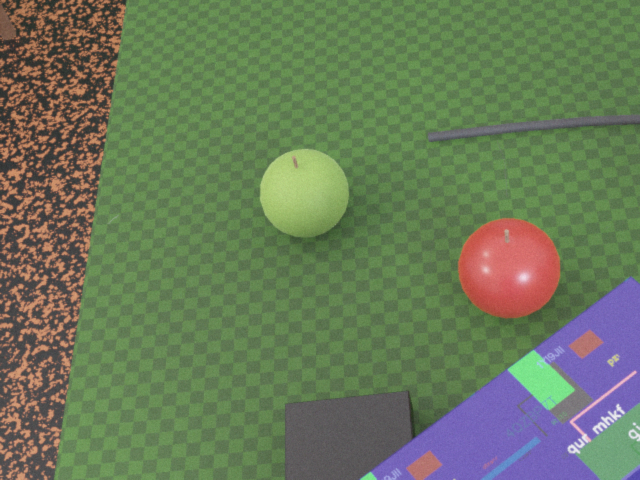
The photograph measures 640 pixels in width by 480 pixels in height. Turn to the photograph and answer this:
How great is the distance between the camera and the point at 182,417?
0.683 m

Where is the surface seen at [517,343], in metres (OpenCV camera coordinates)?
(0.122, 0.064, 0.672)

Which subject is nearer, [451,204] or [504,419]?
[504,419]

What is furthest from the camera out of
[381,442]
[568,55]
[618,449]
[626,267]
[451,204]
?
[568,55]

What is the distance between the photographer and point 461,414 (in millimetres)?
407

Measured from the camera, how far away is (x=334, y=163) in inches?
28.61

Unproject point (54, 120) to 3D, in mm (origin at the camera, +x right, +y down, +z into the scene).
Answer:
(-473, -213, 1938)

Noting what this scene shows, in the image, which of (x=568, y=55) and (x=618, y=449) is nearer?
(x=618, y=449)

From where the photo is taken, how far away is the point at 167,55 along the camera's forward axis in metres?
0.885

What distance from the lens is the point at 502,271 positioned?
64.3cm

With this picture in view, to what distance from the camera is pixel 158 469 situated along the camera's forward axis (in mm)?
664

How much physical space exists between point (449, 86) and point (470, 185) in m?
0.097

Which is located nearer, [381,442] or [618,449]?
[618,449]

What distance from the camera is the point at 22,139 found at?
6.311ft

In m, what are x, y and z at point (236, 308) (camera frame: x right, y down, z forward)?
(-0.056, 0.046, 0.725)

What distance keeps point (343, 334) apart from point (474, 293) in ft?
0.303

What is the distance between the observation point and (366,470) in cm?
61.4

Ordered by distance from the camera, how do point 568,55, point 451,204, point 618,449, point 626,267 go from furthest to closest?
point 568,55 > point 451,204 > point 626,267 > point 618,449

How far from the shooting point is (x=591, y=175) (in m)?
0.739

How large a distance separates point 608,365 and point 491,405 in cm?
4.6

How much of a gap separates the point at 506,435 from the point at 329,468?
236mm

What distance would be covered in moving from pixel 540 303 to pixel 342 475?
0.158 meters
